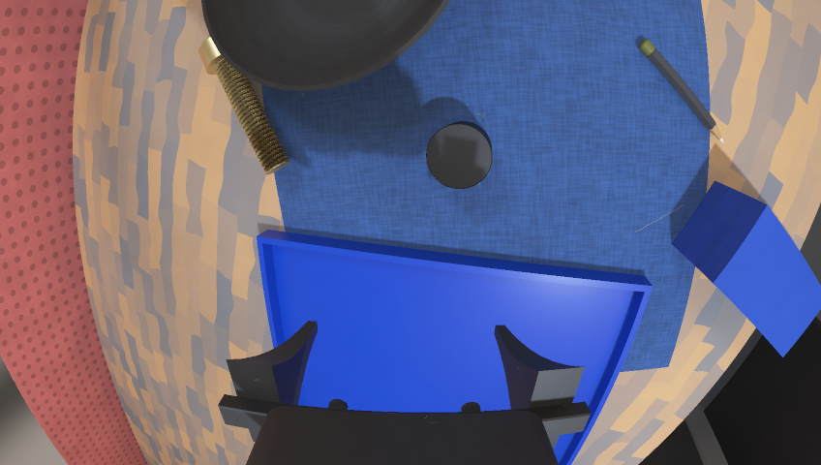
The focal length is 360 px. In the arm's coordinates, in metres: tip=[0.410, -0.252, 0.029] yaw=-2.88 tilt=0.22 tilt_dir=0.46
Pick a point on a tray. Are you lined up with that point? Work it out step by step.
Tray: pixel (441, 324)
Where the gripper would land: (442, 234)
Offset right in the picture: about 0.003 m
Offset up in the picture: about -0.068 m
Picture right, in the arm's axes = (cos(yaw), sin(yaw)) = (cos(-2.88), sin(-2.88)) = (-0.966, -0.259)
Picture up, in the arm's axes = (-sin(yaw), cos(yaw)) = (0.259, -0.966)
Move = offset right * picture right + offset up * picture up = 0.003 * (-0.966, -0.259) + (-0.068) * (0.259, -0.966) = (-0.021, 0.065) m
Goal = tip + move = (0.410, -0.252) + (-0.021, 0.065) = (0.389, -0.187) m
Distance to move = sqrt((-0.021)^2 + 0.065^2) = 0.068 m
Lined up (within 0.02 m)? 0.068 >= 0.02, so no
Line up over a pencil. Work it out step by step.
Pencil: pixel (680, 86)
Where the gripper would land: (442, 234)
Offset right in the picture: about 0.144 m
Offset up in the picture: about 0.114 m
Picture right, in the arm's axes = (cos(yaw), sin(yaw)) = (cos(-2.88), sin(-2.88)) = (-0.966, -0.259)
Picture up, in the arm's axes = (-sin(yaw), cos(yaw)) = (0.259, -0.966)
Move = offset right * picture right + offset up * picture up = 0.144 * (-0.966, -0.259) + 0.114 * (0.259, -0.966) = (-0.110, -0.147) m
Goal = tip + move = (0.410, -0.252) + (-0.110, -0.147) = (0.300, -0.399) m
Distance to move = sqrt((-0.110)^2 + (-0.147)^2) = 0.184 m
Lined up before the move (within 0.02 m)? 0.184 >= 0.02, so no
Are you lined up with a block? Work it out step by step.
Block: pixel (752, 263)
Where the gripper would land: (442, 234)
Offset right in the picture: about 0.188 m
Offset up in the picture: about 0.023 m, ignoring height (the point only appears below the landing spot because of the viewpoint)
Picture right, in the arm's axes = (cos(yaw), sin(yaw)) = (cos(-2.88), sin(-2.88)) = (-0.966, -0.259)
Picture up, in the arm's axes = (-sin(yaw), cos(yaw)) = (0.259, -0.966)
Move = offset right * picture right + offset up * picture up = 0.188 * (-0.966, -0.259) + 0.023 * (0.259, -0.966) = (-0.176, -0.071) m
Goal = tip + move = (0.410, -0.252) + (-0.176, -0.071) = (0.234, -0.323) m
Distance to move = sqrt((-0.176)^2 + (-0.071)^2) = 0.190 m
Lined up (within 0.02 m)? 0.190 >= 0.02, so no
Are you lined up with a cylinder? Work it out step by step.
Cylinder: pixel (460, 155)
Where the gripper would land: (442, 234)
Offset right in the picture: about 0.010 m
Offset up in the picture: about 0.058 m
Picture right, in the arm's axes = (cos(yaw), sin(yaw)) = (cos(-2.88), sin(-2.88)) = (-0.966, -0.259)
Picture up, in the arm's axes = (-sin(yaw), cos(yaw)) = (0.259, -0.966)
Move = offset right * picture right + offset up * picture up = 0.010 * (-0.966, -0.259) + 0.058 * (0.259, -0.966) = (0.005, -0.059) m
Goal = tip + move = (0.410, -0.252) + (0.005, -0.059) = (0.415, -0.311) m
Distance to move = sqrt(0.005^2 + (-0.059)^2) = 0.059 m
Lined up (within 0.02 m)? 0.059 >= 0.02, so no
